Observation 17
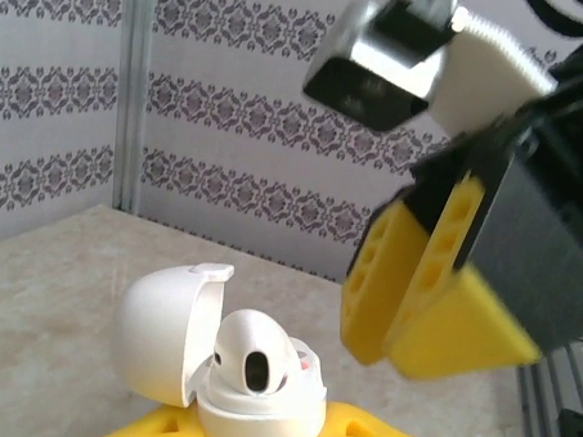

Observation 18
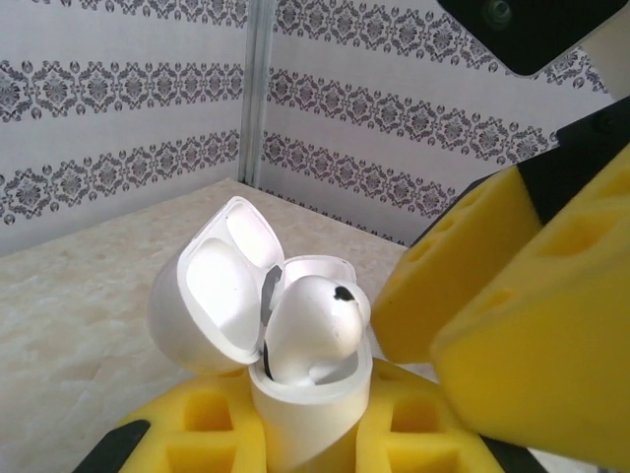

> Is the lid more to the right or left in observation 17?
left
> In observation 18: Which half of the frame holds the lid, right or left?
left
